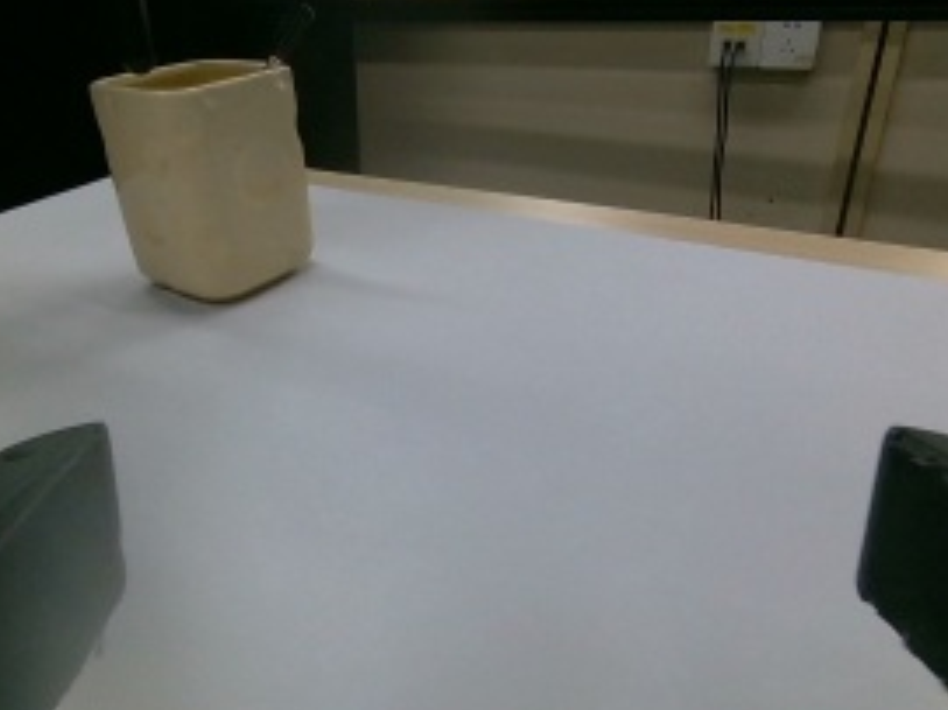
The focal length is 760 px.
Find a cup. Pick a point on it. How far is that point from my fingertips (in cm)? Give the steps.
Where the fingertips would meet: at (478, 442), depth ≈ 11.2 cm
Cup: at (194, 120), depth ≈ 34.9 cm
Ahead = object depth - fingertip depth = 34.9 - 11.2 = 23.7 cm
Right of the fingertips ≈ -11.2 cm
Down from the fingertips ≈ -13.4 cm
Total distance = √(ahead² + right² + down²) = √(23.7² + (-11.2)² + (-13.4)²) = 29.4 cm
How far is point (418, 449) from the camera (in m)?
0.28
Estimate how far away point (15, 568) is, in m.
0.07
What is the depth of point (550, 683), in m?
0.19
